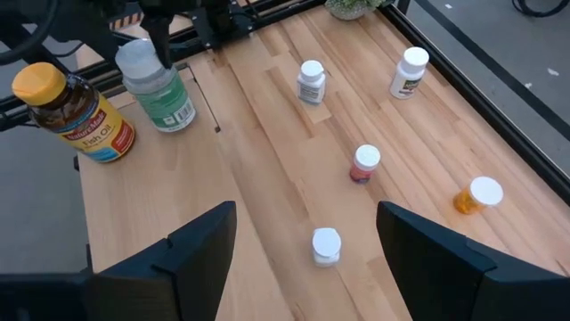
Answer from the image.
1. What's the camera depth reading for the spot at (x=210, y=176) (centimeters)? A rough figure will do. Reply in plain English.
Around 38 cm.
2. Need the closer of the spot at (x=30, y=13) and the spot at (x=445, y=262) to the camera. Reply in plain English.
Looks like the spot at (x=445, y=262).
3. How far off is the spot at (x=513, y=67) from whoever took this picture (centimeters)? A rough figure will do. Reply in plain English.
The depth is 165 cm.
4. The spot at (x=343, y=141) is how far from the camera (centimeters)? A rough figure will do. Reply in plain English.
I'd say 56 cm.
